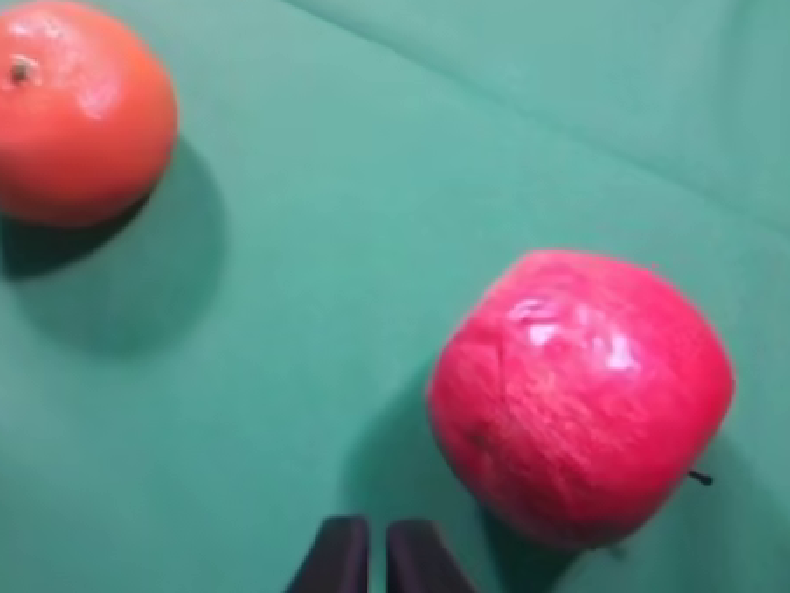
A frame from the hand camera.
Relative to the camera, the green tablecloth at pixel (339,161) sits at a depth of 0.32 metres.
Relative to the camera, the orange-red fruit sits at a depth of 0.27 metres.
Relative to the camera, the apple sits at a depth of 0.21 metres.
A gripper closing on the apple needs an opening of about 0.07 metres.
